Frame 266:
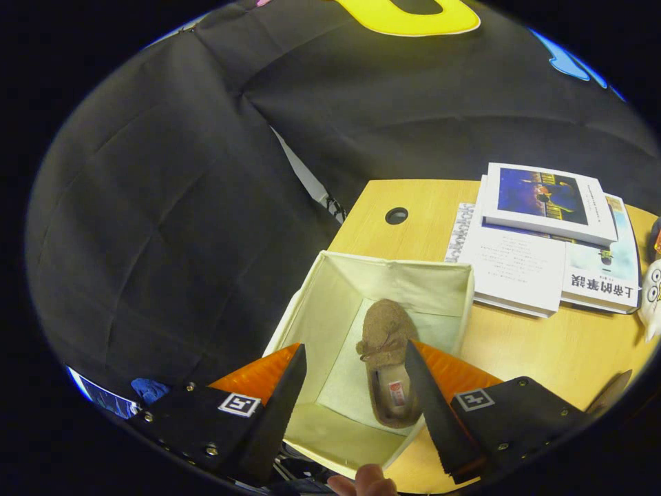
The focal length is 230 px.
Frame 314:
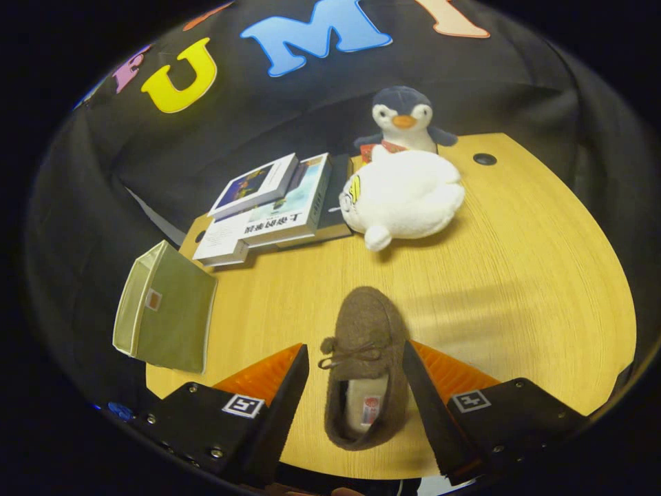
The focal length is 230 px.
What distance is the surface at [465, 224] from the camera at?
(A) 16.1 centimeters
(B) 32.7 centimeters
B
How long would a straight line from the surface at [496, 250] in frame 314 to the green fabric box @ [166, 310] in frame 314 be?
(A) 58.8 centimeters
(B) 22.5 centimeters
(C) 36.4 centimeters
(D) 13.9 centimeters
A
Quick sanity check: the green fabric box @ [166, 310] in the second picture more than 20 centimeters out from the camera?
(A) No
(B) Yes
B
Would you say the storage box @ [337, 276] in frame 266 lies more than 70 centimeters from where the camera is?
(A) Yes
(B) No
B
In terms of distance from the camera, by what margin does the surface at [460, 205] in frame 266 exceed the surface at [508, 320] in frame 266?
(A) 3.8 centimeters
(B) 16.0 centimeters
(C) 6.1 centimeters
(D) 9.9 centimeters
B
